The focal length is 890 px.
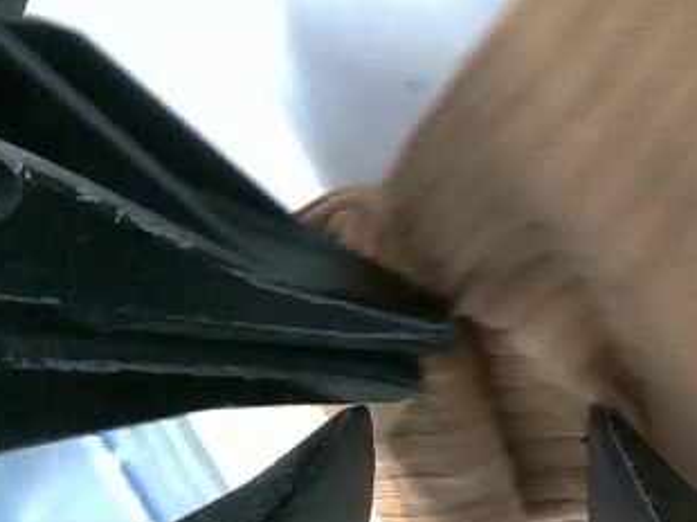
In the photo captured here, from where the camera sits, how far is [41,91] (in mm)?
126

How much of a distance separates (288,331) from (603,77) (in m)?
0.054

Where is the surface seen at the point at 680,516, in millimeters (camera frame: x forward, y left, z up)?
(90, -36, -28)

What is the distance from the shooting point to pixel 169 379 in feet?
0.390

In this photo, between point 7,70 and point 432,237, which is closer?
point 7,70

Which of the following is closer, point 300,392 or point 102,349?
point 102,349

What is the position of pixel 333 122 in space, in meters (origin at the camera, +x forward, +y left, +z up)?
(0.172, 0.002, 0.026)

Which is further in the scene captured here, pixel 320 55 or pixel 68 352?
pixel 320 55

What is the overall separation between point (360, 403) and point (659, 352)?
50 mm

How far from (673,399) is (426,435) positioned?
44 mm

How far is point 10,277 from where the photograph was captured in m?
0.099

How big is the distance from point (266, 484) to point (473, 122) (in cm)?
6.0

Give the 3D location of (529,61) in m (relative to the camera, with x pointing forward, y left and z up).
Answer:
(0.122, -0.025, 0.027)

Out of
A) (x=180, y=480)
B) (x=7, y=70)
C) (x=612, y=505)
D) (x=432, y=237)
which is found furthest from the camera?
(x=180, y=480)

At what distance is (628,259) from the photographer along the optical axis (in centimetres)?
12.1

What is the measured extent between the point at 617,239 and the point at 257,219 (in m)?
0.057

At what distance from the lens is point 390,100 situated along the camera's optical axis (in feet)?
0.517

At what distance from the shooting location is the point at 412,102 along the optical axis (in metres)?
0.154

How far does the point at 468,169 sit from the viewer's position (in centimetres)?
13.6

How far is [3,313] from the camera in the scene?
4.09 inches

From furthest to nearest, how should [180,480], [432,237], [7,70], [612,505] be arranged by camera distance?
[180,480] > [432,237] > [7,70] > [612,505]

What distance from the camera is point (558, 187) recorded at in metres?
0.124

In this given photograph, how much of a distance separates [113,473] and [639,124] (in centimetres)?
30.8
